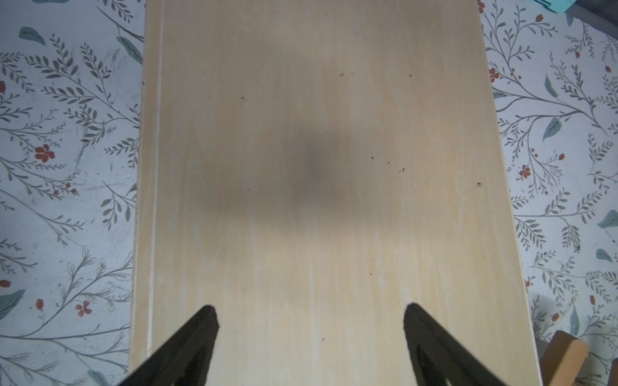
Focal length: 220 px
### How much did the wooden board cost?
Can't tell from the photo.

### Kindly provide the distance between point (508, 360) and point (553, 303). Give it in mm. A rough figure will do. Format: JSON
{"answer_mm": 114}

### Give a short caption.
A pale wooden panel with small dark specks lies on a surface patterned with leaves and flowers.

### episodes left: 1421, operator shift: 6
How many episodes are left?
1421 episodes

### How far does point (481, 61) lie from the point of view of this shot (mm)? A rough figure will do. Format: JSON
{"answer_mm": 211}

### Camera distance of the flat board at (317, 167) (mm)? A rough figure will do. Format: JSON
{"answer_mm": 169}

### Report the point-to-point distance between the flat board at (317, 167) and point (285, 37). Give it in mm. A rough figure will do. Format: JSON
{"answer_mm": 105}

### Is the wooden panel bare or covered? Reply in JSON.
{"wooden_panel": "bare"}

